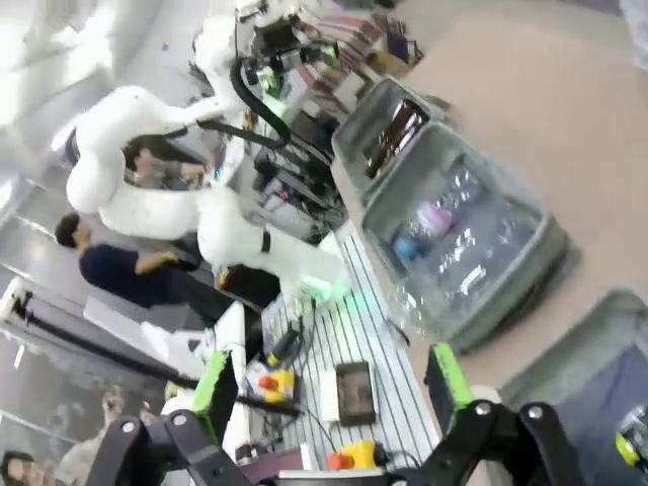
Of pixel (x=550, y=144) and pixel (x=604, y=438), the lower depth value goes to pixel (x=604, y=438).
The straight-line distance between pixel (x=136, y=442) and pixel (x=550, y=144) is 23 inches.
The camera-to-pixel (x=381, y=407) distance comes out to 27 inches.
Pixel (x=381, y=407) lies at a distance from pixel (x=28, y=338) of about 137 inches.
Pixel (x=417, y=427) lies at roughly 24 inches from the camera.
